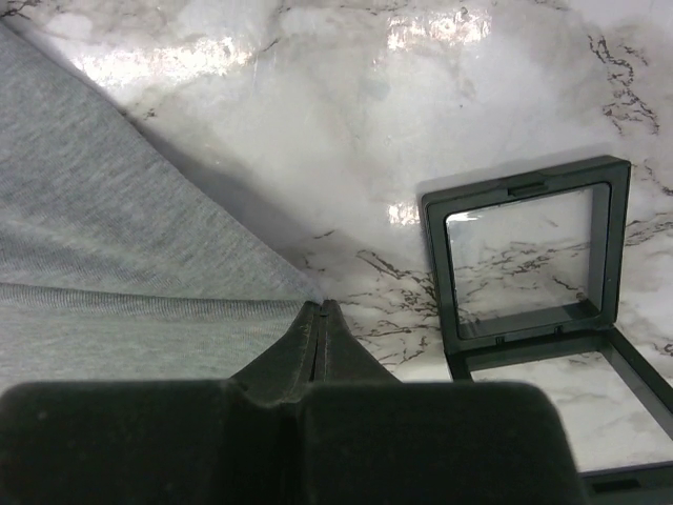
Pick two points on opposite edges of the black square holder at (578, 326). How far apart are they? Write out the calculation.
Real span ≈ 7.0 cm
Edge pixels: (442, 334), (618, 301)
Span in the image = √((618 − 442)² + (334 − 301)²) = 179 px
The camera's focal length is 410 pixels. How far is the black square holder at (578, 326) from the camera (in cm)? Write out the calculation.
Depth = focal length × real span / span in the image = 410 × 7.0 / 179 = 16.0 cm
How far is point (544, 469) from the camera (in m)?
0.029
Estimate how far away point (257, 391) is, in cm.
7.1
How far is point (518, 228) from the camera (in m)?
0.158
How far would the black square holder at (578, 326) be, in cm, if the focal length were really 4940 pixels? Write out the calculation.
Depth = focal length × real span / span in the image = 4940 × 7.0 / 179 = 193.2 cm
